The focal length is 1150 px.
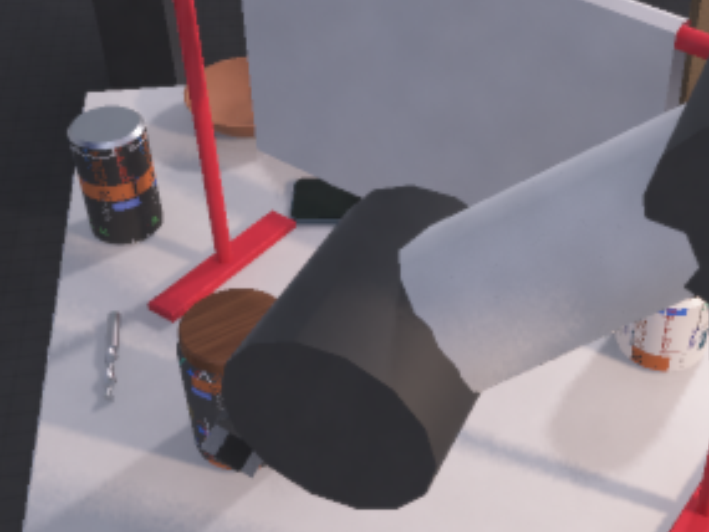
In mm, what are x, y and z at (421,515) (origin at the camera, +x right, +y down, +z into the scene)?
(54, 193, 915)

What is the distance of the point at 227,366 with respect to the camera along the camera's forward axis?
52.8 cm

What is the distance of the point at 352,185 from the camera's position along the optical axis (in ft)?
2.997

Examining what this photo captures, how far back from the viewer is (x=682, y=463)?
928mm

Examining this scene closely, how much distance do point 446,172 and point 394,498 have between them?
0.348 metres

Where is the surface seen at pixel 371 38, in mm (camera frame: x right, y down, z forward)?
(12, -159, 810)

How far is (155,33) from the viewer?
2219 mm

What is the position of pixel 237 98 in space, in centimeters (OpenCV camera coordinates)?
(-12.8, -19.0, 133.8)

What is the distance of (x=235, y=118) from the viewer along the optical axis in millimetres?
1313

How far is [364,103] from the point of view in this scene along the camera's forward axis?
85.2cm

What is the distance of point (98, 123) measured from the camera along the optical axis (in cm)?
111.1

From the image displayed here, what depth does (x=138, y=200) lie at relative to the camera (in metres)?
1.137

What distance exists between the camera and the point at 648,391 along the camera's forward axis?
0.987 metres
